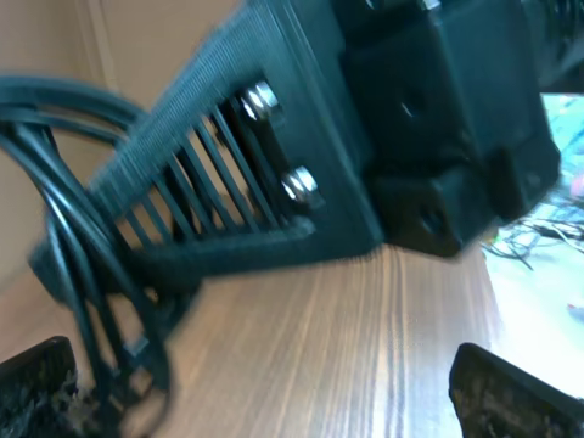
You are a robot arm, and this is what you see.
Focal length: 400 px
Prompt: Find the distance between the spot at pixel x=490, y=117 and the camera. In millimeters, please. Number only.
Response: 75

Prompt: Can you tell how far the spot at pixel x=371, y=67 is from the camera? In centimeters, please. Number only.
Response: 8.3

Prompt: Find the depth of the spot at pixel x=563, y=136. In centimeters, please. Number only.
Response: 204.4

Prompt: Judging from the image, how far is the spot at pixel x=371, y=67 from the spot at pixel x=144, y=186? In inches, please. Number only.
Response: 2.2

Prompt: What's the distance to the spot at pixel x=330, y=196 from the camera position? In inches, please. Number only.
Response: 3.6

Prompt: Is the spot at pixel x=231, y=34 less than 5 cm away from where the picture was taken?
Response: nope

